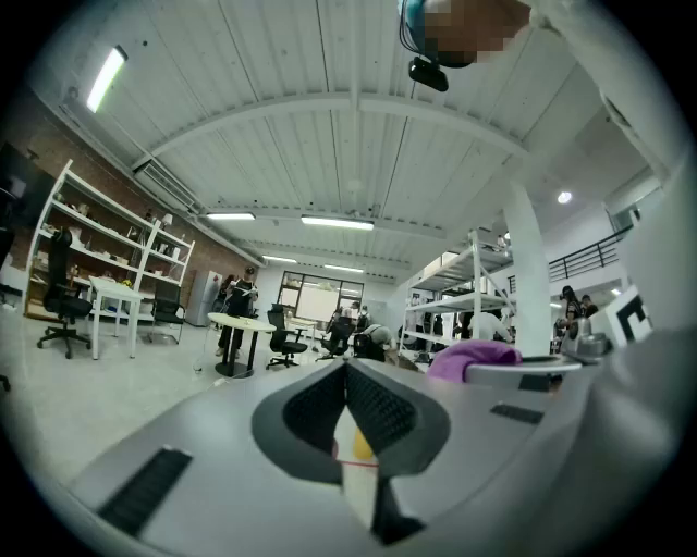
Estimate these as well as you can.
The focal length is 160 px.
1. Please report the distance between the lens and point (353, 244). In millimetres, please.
4039 mm
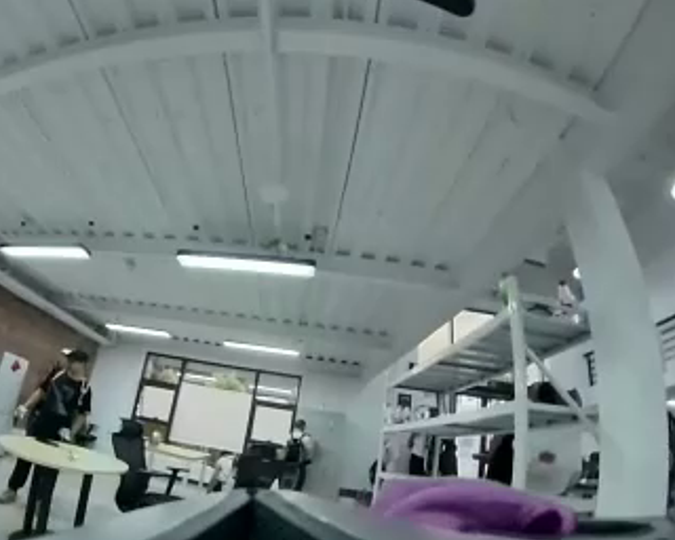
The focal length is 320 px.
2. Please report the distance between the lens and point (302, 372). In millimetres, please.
5191 mm
